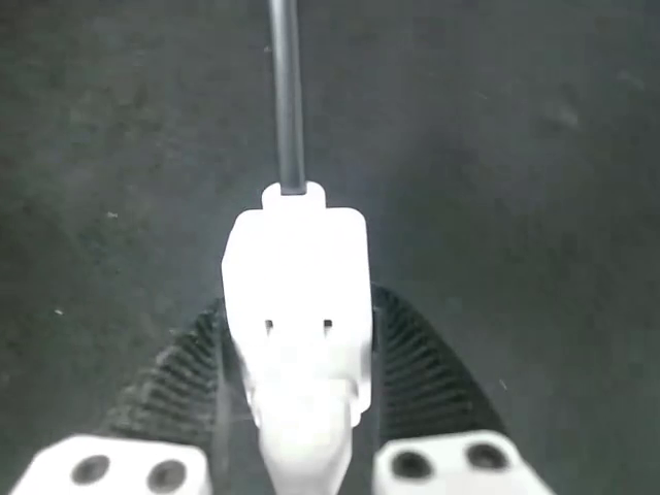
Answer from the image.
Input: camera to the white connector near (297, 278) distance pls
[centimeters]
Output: Around 10.7 centimeters
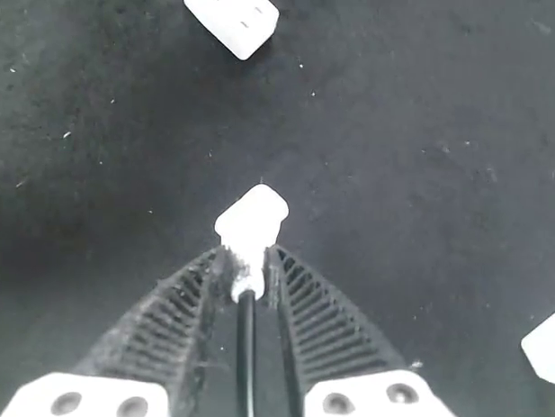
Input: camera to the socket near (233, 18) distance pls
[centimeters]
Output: Around 22.0 centimeters
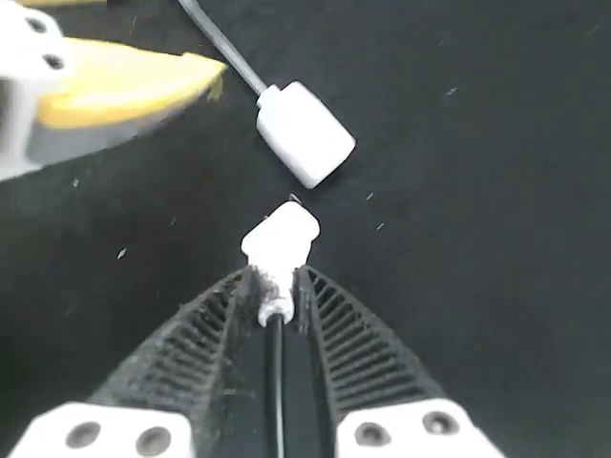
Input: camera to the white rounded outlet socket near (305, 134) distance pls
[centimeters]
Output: Around 23.2 centimeters
